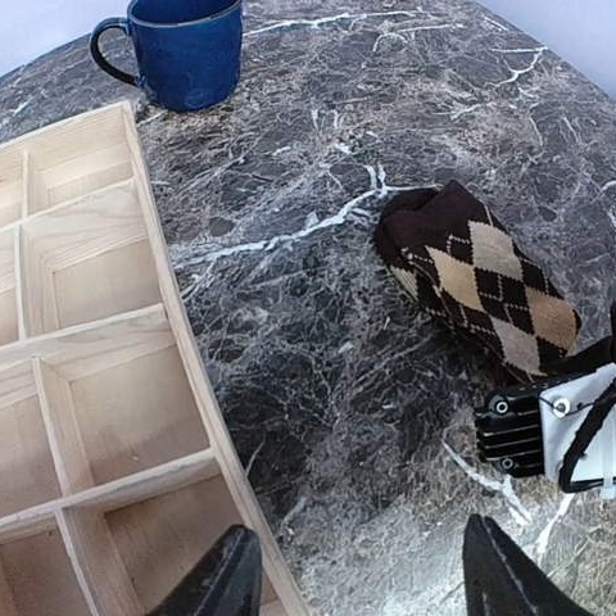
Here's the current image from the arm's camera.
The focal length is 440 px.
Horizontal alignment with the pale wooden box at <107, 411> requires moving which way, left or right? Left, I think.
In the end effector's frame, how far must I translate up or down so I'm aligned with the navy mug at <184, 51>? For the arm to point straight at the navy mug at <184, 51>, its up/down shift in the gripper frame is 0.145 m up.
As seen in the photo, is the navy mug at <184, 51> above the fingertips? Yes.
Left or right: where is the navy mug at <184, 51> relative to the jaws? Left, no doubt.
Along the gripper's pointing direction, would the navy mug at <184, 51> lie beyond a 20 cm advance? yes
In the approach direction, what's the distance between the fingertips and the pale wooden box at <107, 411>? It's 0.106 m.
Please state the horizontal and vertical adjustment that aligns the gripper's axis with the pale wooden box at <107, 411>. Move the gripper 0.134 m to the left and 0.050 m down.
